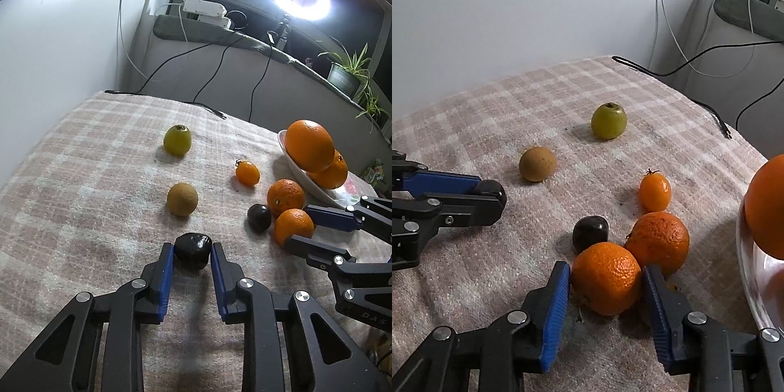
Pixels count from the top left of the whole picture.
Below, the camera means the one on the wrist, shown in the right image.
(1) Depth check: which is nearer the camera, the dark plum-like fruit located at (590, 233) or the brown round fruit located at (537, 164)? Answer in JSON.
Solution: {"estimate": "dark plum-like fruit"}
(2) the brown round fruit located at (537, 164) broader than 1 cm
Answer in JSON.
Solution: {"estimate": true}
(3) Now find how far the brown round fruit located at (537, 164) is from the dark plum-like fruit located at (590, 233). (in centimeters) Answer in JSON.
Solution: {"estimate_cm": 6.8}
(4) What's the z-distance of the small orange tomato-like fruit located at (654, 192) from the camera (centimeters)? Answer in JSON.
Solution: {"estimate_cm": 17.7}
